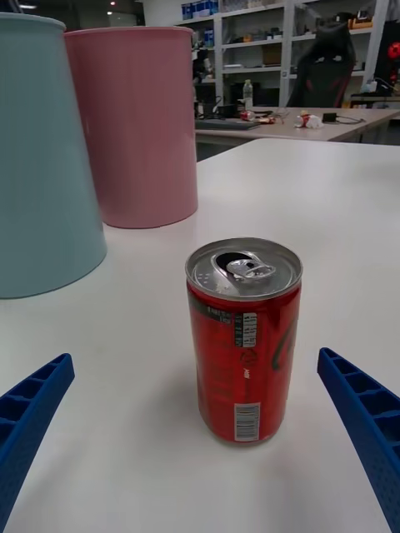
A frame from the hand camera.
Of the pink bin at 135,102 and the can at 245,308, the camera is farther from the pink bin.
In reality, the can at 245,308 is 4.7 centimeters wide.
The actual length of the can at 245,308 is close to 10.8 centimeters.
